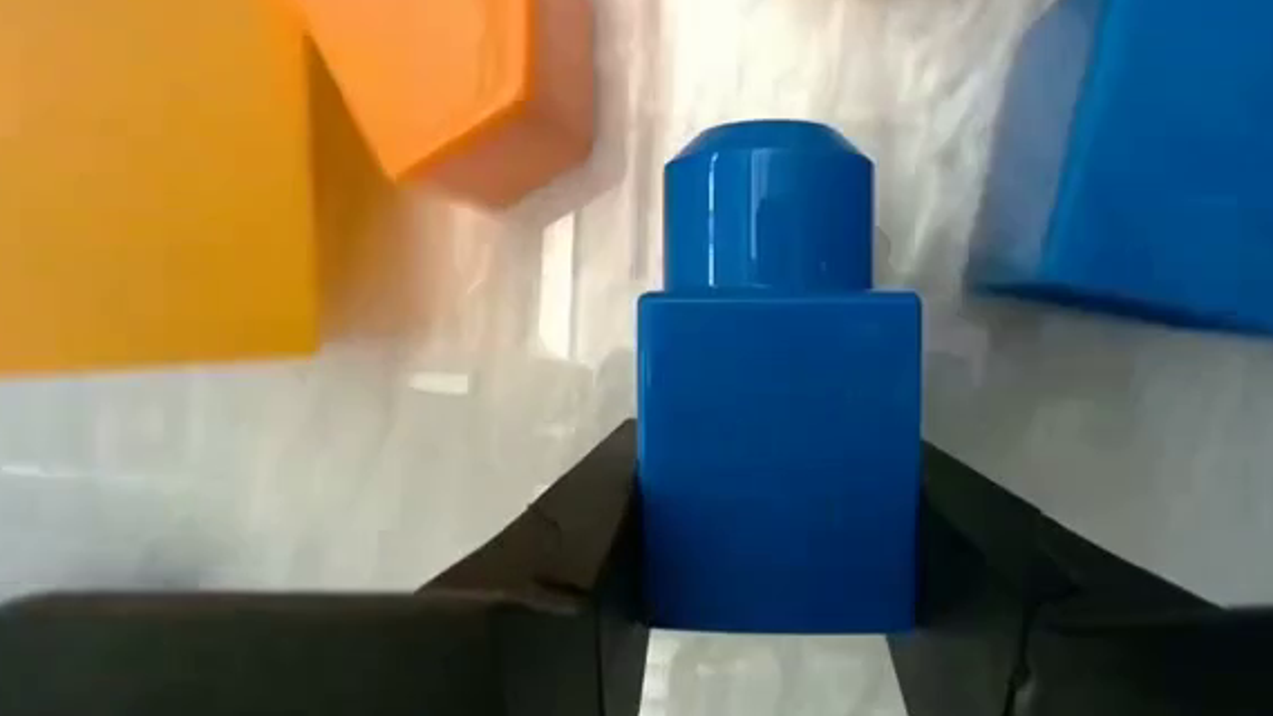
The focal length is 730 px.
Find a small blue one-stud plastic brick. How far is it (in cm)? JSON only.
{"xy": [781, 350], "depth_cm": 7.9}
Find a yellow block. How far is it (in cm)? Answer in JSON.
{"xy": [135, 258], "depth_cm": 8.0}
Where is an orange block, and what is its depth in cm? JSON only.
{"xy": [444, 3], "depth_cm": 8.2}
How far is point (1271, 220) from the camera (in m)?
0.073
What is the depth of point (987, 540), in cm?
6.8
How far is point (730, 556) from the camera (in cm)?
7.9
